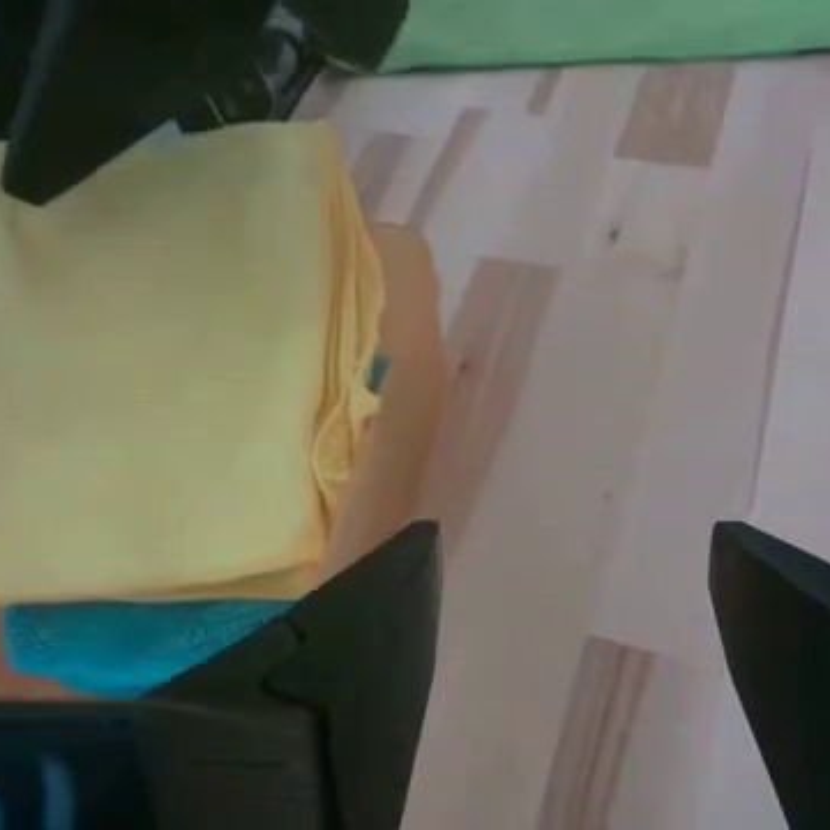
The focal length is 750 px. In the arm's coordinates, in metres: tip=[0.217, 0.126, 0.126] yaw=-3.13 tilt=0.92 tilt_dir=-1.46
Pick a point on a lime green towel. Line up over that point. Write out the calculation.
Lime green towel: at (464, 33)
Going straight down, the gripper lands at: (597, 726)
Gap right in the picture ≈ -0.052 m
Gap up in the picture ≈ 0.376 m
Picture right, in the arm's axes = (cos(yaw), sin(yaw)) = (cos(-3.13), sin(-3.13)) = (-1.000, -0.012)
Picture up, in the arm's axes = (-sin(yaw), cos(yaw)) = (0.012, -1.000)
Move = gap right × picture right + gap up × picture up = -0.052 × (-1.000, -0.012) + 0.376 × (0.012, -1.000) = (0.057, -0.375) m
Target = tip + move = (0.217, 0.126) + (0.057, -0.375) = (0.274, -0.249) m
Length of the move = √(0.057² + (-0.375)²) = 0.379 m
Lined up before moving (within 0.02 m)? 0.379 ≥ 0.02, so no
